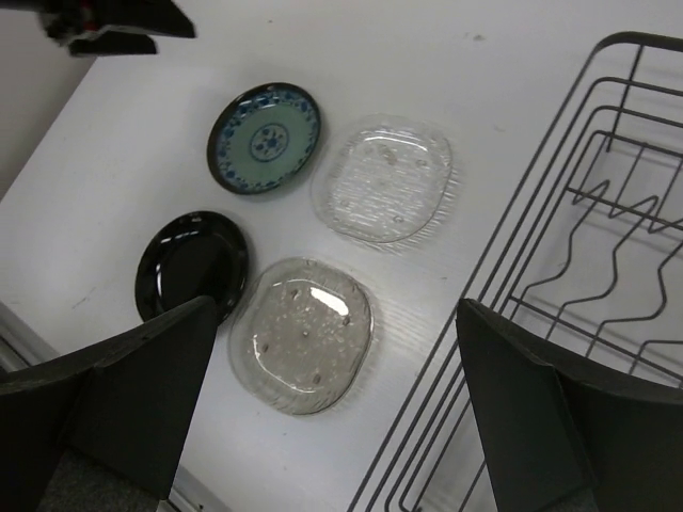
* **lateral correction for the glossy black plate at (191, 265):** left
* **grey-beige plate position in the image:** (303, 333)
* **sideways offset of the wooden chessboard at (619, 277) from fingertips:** no wooden chessboard visible
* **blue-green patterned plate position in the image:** (265, 138)
